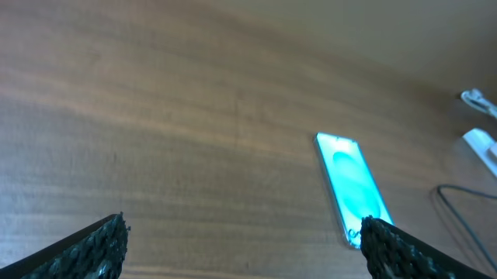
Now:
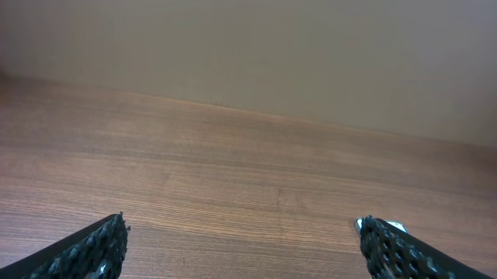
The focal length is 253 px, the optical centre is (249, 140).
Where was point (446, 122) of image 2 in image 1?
[411, 53]
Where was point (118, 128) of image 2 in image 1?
out of view
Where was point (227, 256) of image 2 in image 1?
[172, 157]
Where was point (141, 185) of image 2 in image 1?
[56, 62]
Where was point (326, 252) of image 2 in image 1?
[283, 162]
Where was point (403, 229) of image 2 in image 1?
[357, 147]
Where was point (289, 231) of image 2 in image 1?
[246, 137]
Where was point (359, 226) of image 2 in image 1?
[318, 140]
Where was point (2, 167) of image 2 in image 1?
out of view
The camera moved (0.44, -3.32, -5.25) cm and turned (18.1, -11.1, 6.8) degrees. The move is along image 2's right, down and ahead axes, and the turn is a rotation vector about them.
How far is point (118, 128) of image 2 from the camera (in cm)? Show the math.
In image 1: out of view, so can't triangulate
Estimated depth ≈ 45.0 cm
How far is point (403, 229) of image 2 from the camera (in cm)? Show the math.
In image 1: (357, 147)
Lens distortion: small
Corrected for the turn = (357, 147) rotated by (-18.1, 11.1, -6.8) degrees = (435, 217)
Disparity in x = 435 - 403 = 32 px
Pixels from centre = 435 - 249 = 186 px
Depth = (focal length · move right - pixels from centre · move ahead) / disparity = (253 · 0.44 - 186 · (-5.25)) / 32 = (111.32 - (-976.5)) / 32 = 1087.82 / 32 = 34.0 cm
